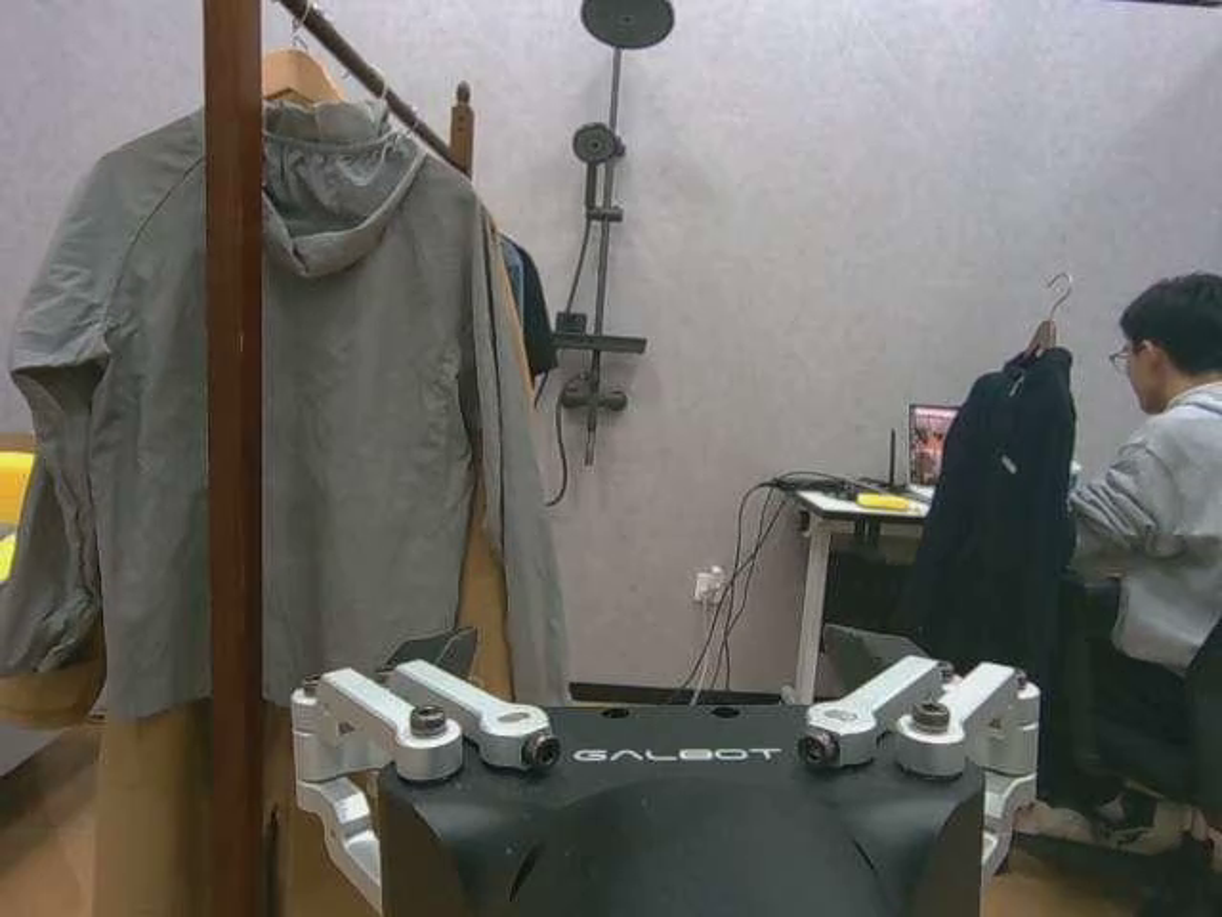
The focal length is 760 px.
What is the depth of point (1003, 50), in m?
2.135
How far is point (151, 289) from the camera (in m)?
0.752
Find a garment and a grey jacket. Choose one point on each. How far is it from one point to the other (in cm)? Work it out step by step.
Garment: at (995, 553), depth ~ 132.3 cm
Grey jacket: at (1152, 516), depth ~ 126.3 cm
Gap in the image plane ~ 24.7 cm
Depth gap = 132.3 - 126.3 = 6.0 cm
Distance = sqrt(gap in the image plane**2 + depth gap**2) = sqrt(24.7**2 + 6.0**2) = 25.4 cm
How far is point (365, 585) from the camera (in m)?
0.825
